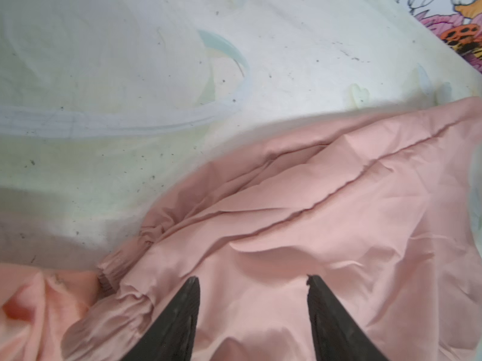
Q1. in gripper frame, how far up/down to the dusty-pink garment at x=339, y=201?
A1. Down 2.4 centimeters.

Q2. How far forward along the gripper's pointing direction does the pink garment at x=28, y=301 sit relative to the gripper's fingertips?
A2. Approx. 1.0 centimeters.

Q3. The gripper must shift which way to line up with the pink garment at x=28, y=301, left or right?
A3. left

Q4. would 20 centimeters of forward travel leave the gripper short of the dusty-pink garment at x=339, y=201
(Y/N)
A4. N.

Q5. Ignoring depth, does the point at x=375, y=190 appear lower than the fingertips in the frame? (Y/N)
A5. N.

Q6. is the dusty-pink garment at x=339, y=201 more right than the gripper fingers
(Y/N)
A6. Y.

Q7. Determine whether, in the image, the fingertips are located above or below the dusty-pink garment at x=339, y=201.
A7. Below.

